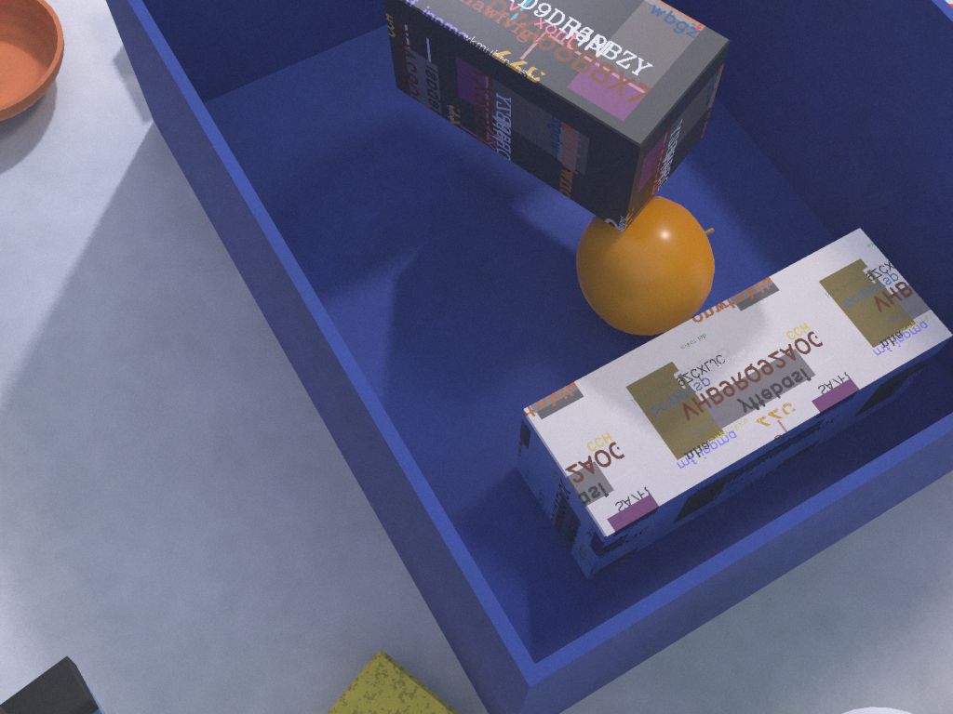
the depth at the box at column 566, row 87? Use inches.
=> 18.7 in
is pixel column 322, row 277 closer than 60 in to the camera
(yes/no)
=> yes
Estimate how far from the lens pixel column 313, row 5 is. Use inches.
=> 24.6 in
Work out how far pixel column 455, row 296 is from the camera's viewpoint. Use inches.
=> 23.3 in
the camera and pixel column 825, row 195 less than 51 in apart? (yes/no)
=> yes
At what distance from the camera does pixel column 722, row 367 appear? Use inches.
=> 19.5 in
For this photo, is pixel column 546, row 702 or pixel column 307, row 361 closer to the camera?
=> pixel column 546, row 702
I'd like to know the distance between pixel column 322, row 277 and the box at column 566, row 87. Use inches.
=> 7.3 in
